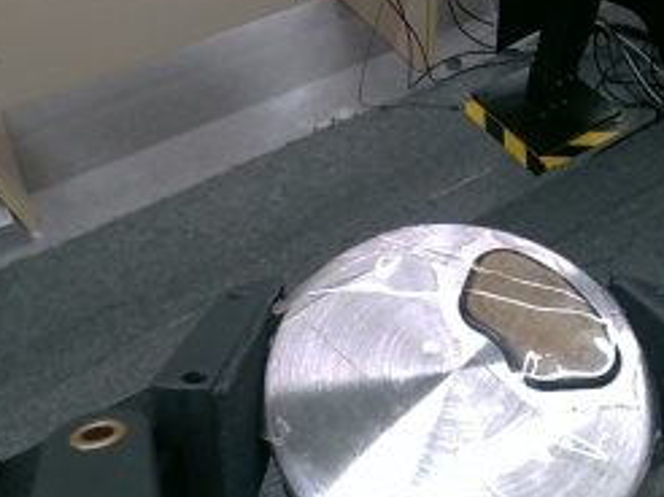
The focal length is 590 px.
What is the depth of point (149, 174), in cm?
169.6
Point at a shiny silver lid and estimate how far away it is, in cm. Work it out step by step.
Pixel: (460, 398)
Opposite edges: (280, 472), (639, 353)
Apparent size = √((639 - 280)² + (472 - 353)²) = 378 px
Physical size ≈ 5.4 cm
Distance = focal length × physical size / apparent size = 590 × 5.4 / 378 = 8.4 cm
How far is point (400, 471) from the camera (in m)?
0.077
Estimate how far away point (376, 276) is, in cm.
9.4
